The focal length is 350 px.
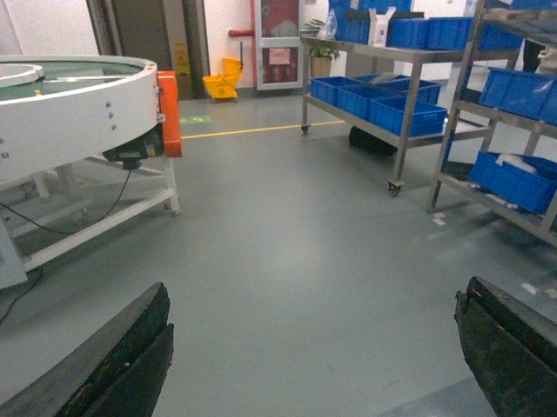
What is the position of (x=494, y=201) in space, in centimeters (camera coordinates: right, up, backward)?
(105.6, 8.8, -178.5)

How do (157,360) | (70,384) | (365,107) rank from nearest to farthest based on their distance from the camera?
(70,384), (157,360), (365,107)

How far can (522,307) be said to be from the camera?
0.092 metres

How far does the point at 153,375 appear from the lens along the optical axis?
0.090 m

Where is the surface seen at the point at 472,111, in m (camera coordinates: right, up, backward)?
(0.946, 0.550, -1.792)

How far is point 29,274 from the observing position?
5.567 feet

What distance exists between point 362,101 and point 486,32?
86.3cm

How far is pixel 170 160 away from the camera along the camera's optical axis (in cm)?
204.5

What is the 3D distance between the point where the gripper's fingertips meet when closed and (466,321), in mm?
47

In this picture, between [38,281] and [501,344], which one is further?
[38,281]

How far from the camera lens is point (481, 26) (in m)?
1.686

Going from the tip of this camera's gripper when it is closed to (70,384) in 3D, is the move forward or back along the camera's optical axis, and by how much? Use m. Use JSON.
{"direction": "back", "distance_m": 0.033}

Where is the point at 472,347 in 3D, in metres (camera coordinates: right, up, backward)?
(0.054, -0.038, -0.103)

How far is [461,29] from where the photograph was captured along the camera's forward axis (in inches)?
81.00

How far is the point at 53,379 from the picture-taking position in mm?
68

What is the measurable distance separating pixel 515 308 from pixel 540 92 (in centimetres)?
188.3

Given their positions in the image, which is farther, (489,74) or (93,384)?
(489,74)

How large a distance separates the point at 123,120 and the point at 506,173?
6.117 ft

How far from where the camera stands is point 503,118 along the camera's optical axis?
1639 millimetres

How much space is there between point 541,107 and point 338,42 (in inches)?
65.90

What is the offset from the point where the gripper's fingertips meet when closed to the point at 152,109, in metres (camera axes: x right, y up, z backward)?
(-0.659, 0.552, -1.588)

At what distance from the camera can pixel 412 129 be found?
7.409 feet

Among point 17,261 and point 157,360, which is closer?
point 157,360

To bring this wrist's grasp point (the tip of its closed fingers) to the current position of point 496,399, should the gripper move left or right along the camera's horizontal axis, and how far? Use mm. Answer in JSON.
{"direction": "right", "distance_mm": 43}

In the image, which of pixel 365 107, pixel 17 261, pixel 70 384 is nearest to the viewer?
pixel 70 384

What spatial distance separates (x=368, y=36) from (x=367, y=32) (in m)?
0.033
